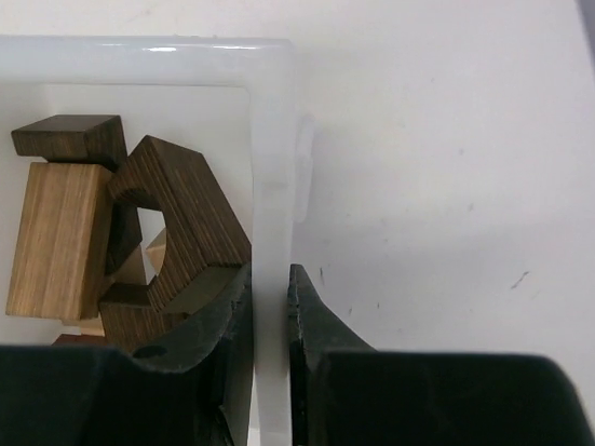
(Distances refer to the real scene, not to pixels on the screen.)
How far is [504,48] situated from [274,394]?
32.8 cm

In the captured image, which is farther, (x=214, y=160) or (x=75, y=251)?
(x=214, y=160)

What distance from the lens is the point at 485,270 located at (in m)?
0.304

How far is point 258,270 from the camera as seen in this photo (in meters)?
0.122

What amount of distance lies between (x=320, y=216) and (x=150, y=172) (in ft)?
0.383

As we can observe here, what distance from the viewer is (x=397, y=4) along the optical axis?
313 mm

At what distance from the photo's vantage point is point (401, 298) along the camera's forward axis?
0.925 ft

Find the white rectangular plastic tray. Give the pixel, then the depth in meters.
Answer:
[271, 127], 0.108 meters

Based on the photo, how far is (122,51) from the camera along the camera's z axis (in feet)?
0.346

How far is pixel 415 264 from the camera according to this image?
0.945 feet

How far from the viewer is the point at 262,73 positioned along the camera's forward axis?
0.346 ft

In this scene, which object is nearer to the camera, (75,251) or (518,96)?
(75,251)

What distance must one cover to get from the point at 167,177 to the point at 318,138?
0.120 meters

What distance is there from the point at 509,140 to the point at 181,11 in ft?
0.826

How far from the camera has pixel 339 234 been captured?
27.5cm

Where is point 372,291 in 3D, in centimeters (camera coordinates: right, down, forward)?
(4.8, 4.4, 27.7)

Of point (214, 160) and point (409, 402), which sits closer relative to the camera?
point (409, 402)

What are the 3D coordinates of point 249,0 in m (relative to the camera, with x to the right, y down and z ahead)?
(-0.032, -0.147, 0.279)
